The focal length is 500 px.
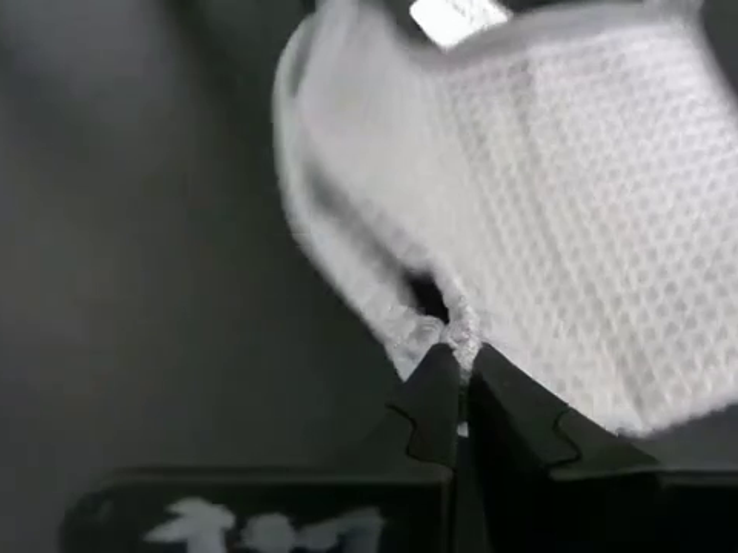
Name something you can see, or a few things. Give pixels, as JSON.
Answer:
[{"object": "towel", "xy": [428, 326]}]

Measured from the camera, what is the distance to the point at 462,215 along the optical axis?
0.203 metres

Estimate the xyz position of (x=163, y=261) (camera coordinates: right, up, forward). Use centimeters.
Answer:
(-9.3, 0.7, 23.4)

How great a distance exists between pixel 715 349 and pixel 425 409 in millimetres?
152

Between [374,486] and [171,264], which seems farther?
[171,264]

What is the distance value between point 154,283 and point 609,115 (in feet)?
0.700

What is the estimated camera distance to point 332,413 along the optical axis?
0.644 feet

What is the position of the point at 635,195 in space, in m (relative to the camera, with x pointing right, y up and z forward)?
(0.108, 0.033, 0.193)

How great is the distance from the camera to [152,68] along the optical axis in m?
0.276

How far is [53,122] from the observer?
0.904ft

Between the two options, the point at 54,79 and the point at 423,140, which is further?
the point at 54,79

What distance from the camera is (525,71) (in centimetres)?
21.7

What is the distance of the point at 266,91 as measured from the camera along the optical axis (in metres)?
0.256

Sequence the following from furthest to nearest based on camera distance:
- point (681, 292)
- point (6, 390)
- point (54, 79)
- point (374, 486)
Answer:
point (54, 79), point (6, 390), point (681, 292), point (374, 486)

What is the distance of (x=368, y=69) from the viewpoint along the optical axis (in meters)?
0.231

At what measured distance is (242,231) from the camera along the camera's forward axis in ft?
0.760

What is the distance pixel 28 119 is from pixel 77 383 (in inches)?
5.99

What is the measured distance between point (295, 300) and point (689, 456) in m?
0.160
